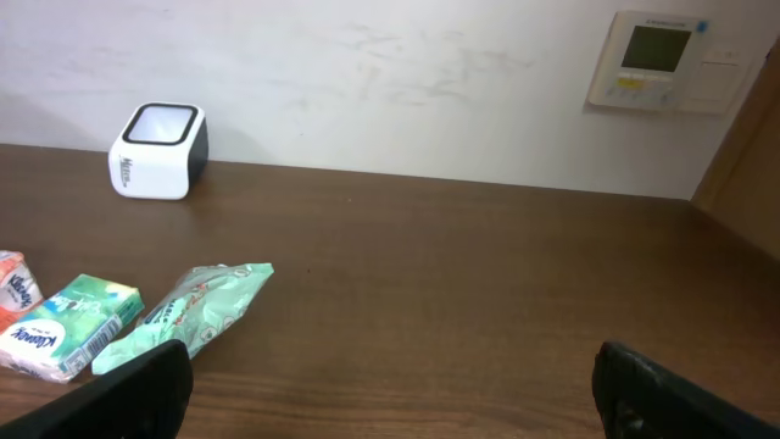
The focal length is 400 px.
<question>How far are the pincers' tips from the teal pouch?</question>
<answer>The teal pouch is 224mm away.</answer>
